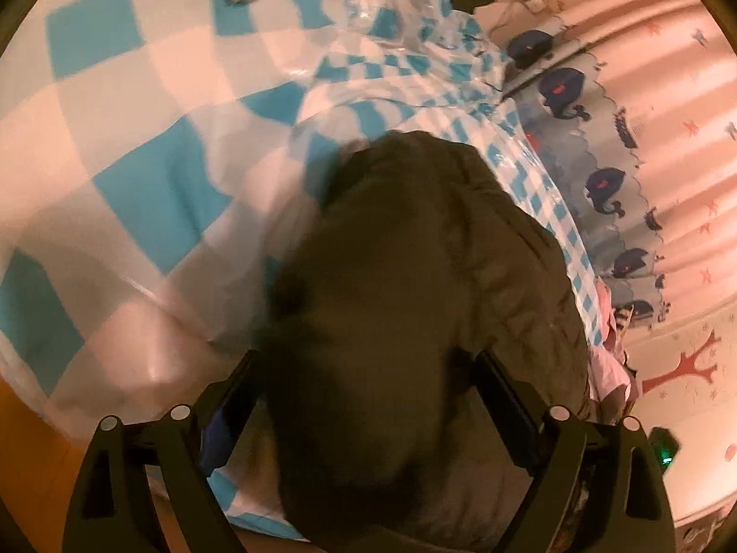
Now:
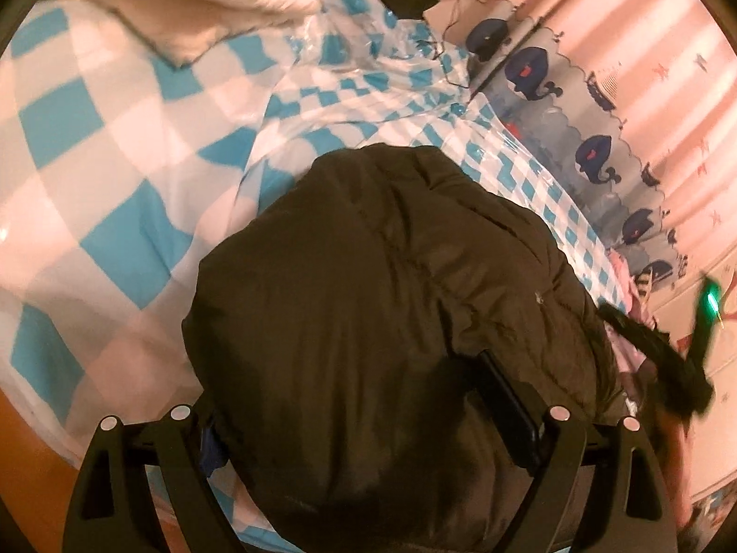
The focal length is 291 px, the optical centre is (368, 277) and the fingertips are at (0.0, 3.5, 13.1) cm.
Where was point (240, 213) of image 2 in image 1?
[288, 177]
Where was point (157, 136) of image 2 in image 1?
[203, 71]
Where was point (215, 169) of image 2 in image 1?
[262, 122]
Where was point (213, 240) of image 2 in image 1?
[260, 204]
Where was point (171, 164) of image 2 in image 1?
[215, 105]
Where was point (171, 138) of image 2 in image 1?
[218, 76]
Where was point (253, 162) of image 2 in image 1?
[301, 122]
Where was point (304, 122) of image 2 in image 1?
[350, 91]
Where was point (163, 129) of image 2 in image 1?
[210, 65]
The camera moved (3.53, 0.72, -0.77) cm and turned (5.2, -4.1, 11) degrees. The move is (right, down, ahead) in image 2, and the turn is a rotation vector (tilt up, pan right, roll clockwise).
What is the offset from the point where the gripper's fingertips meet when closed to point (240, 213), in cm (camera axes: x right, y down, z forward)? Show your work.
In image 1: (288, 177)
Lens distortion: too large to triangulate
Depth ≈ 15.9 cm
Right of the camera ≈ -7.7 cm
Down from the camera ≈ -3.8 cm
From the fingertips = (right, down, depth) − fingertips = (-7.7, -3.8, 15.9) − (0.0, 3.5, 13.1) = (-7.7, -7.3, 2.8) cm
If I closed now, would that point be between the fingertips? no
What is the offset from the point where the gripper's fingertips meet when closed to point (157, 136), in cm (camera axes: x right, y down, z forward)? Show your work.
In image 1: (203, 71)
Lens distortion: too large to triangulate
Depth ≈ 13.6 cm
Right of the camera ≈ -13.9 cm
Down from the camera ≈ -9.3 cm
From the fingertips = (right, down, depth) − fingertips = (-13.9, -9.3, 13.6) − (0.0, 3.5, 13.1) = (-13.9, -12.8, 0.5) cm
If I closed now, would that point be between the fingertips? no
